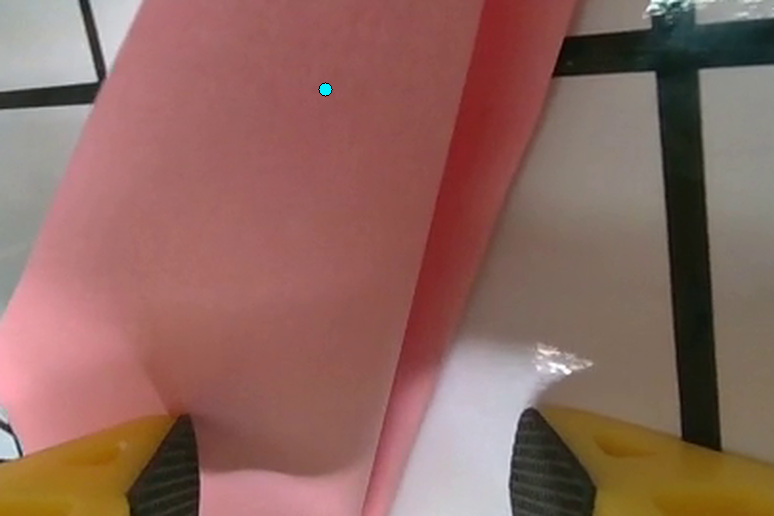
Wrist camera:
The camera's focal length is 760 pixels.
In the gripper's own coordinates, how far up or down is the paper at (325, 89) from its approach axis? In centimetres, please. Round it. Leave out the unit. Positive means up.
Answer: 5
